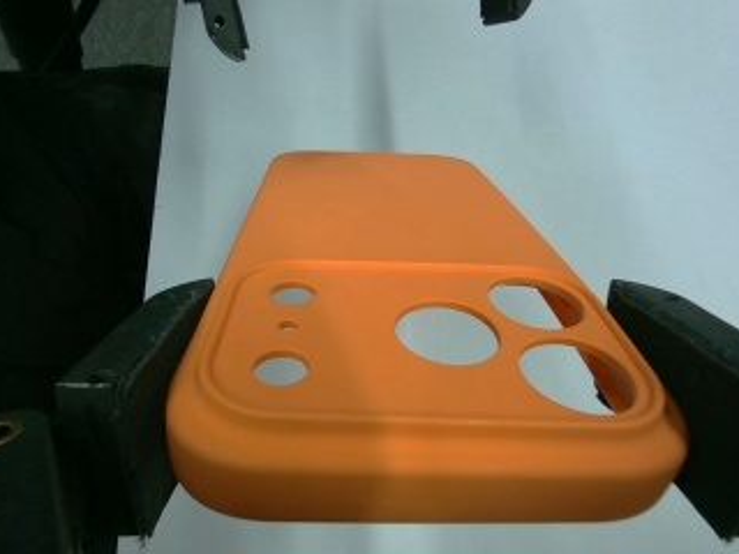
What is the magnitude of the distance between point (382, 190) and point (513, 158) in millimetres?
156

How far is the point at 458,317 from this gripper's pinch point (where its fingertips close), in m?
0.133

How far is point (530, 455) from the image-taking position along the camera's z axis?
0.063m

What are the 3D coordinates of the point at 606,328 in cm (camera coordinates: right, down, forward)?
(3.9, 0.9, 8.3)

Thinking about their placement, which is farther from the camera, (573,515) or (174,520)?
(174,520)

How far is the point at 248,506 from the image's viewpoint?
0.204ft

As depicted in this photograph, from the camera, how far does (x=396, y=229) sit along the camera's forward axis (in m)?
0.111

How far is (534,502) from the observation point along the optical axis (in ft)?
0.212

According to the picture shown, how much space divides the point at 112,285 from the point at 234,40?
0.623ft

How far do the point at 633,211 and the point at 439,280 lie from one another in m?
0.235

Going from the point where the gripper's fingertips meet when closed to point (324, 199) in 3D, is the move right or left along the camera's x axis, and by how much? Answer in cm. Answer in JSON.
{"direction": "left", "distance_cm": 2.0}

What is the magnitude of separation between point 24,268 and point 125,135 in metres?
0.153

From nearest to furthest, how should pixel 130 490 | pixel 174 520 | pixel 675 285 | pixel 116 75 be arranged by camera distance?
pixel 130 490, pixel 174 520, pixel 675 285, pixel 116 75

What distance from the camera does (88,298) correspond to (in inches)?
10.55

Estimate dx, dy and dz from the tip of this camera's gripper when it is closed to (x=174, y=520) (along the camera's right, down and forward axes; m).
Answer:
(-0.082, 0.086, 0.077)

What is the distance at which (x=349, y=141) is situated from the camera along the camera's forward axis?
0.869 ft

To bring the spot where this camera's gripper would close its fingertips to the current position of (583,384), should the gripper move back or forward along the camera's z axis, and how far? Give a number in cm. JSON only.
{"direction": "forward", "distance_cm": 12.5}

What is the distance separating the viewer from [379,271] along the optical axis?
9.1 centimetres

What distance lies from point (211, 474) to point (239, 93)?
243 millimetres

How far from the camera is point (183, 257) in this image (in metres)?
0.227

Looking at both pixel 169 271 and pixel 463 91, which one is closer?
pixel 169 271

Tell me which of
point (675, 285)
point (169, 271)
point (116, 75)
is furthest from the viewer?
point (116, 75)

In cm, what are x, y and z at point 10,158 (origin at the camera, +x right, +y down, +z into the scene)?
(-19.8, -6.6, 27.3)

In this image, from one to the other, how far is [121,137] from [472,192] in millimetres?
302

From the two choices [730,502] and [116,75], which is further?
[116,75]

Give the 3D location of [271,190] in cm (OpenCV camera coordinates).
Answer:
(-2.8, -2.5, 14.3)

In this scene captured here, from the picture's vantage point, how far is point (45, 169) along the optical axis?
288 millimetres
